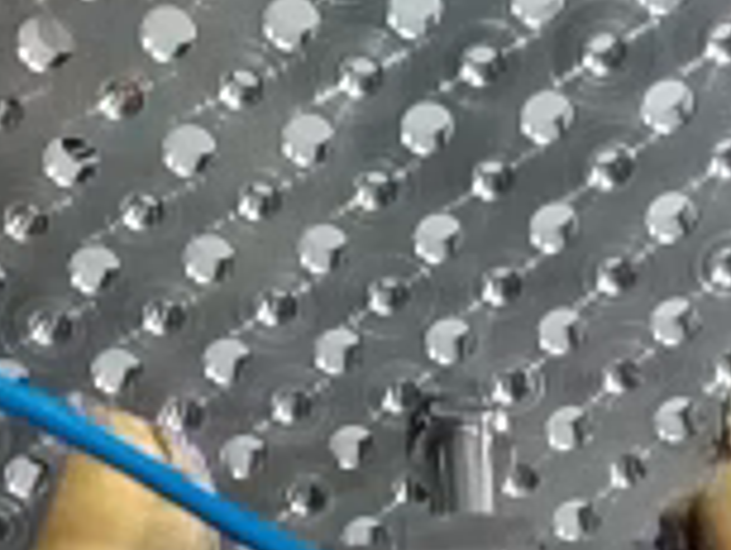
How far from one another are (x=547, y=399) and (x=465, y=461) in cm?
2.1

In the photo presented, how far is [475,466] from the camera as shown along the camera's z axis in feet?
0.807

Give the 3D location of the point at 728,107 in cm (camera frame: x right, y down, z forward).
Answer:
(6.0, -2.7, 23.3)

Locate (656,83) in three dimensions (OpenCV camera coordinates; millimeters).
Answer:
(48, -31, 232)

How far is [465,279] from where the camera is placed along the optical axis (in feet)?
0.814

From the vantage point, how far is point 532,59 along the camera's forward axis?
23.1cm

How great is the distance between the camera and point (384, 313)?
0.828ft

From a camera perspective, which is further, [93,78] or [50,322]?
[50,322]

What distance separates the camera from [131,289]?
0.825 feet

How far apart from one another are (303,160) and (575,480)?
79 millimetres

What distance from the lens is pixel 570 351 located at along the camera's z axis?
0.253m

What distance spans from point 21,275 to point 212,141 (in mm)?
42

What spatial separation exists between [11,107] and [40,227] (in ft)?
0.069

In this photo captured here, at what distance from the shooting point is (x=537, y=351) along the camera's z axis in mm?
253

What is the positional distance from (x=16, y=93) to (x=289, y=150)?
45mm

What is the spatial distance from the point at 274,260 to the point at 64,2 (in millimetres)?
55

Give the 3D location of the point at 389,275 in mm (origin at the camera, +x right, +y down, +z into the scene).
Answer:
(4, 0, 249)

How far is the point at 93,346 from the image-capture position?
25.7cm

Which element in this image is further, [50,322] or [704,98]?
[50,322]

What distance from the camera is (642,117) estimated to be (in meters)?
0.235
